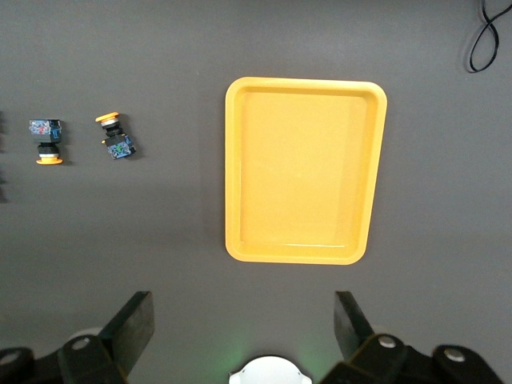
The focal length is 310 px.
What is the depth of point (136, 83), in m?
0.532
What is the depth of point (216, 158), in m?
0.567
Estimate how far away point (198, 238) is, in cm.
61.5
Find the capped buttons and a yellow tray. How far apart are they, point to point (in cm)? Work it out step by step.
Capped buttons: pixel (46, 140), depth ~ 53.5 cm
Yellow tray: pixel (304, 84), depth ~ 50.4 cm
Gap in the image plane ~ 45.3 cm
Depth gap = 53.5 - 50.4 = 3.1 cm
Straight-line distance = sqrt(gap in the image plane**2 + depth gap**2) = sqrt(45.3**2 + 3.1**2) = 45.4 cm
